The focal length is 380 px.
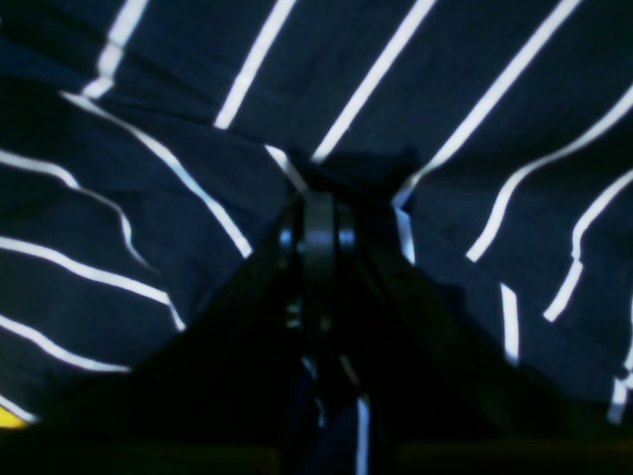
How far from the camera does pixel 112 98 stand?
107mm

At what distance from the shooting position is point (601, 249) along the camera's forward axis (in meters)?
0.118

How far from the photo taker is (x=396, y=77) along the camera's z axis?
0.103 meters

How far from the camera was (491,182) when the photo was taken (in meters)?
0.111

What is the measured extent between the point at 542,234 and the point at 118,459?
4.79 inches

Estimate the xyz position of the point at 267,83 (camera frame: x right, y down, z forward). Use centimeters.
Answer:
(-1.4, -4.4, 10.8)

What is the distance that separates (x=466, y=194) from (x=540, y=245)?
0.099ft

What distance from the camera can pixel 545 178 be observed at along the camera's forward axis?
0.110 meters

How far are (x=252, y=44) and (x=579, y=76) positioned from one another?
0.289 ft

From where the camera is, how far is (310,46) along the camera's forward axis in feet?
0.341

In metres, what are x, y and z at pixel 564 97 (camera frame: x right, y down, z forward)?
(0.067, -0.038, 0.100)

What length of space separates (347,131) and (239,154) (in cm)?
3.2

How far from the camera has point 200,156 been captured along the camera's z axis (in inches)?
4.35

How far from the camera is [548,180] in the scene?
111 mm

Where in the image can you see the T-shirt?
(503, 87)
